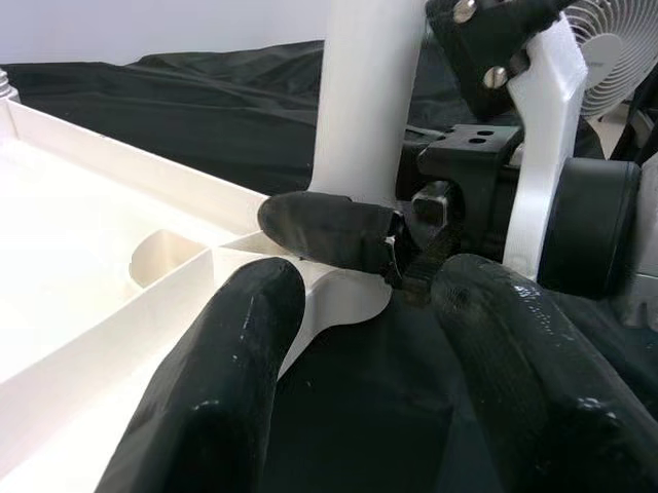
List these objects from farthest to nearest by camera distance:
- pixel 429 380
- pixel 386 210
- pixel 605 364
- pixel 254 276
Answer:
pixel 429 380
pixel 386 210
pixel 254 276
pixel 605 364

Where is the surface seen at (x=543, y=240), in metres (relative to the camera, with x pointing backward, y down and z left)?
(-0.117, -0.001, -0.059)

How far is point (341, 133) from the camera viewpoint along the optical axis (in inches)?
6.29

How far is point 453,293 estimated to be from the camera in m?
0.085

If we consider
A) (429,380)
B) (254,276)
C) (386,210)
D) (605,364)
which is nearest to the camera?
(605,364)

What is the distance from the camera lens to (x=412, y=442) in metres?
0.172

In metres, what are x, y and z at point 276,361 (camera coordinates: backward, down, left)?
(-0.075, 0.021, 0.010)

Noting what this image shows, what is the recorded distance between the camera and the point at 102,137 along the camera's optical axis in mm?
233

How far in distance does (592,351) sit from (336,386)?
0.142 meters

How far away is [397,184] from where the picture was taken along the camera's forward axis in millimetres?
168

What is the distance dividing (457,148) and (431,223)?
2.5cm

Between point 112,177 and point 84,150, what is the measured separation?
2.6 cm

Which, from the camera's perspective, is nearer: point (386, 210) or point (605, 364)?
point (605, 364)

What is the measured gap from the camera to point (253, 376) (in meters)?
0.063

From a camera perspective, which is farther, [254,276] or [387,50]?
[387,50]

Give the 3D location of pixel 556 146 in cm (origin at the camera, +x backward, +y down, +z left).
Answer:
(-10.9, -2.6, -5.9)

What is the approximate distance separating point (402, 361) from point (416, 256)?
3.36 inches

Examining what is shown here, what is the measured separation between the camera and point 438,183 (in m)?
0.132

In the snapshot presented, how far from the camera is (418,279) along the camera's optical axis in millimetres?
128

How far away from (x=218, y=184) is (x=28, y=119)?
0.538 feet

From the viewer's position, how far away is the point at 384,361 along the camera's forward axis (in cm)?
20.2

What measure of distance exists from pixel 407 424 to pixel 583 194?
0.118m

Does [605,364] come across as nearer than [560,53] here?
Yes
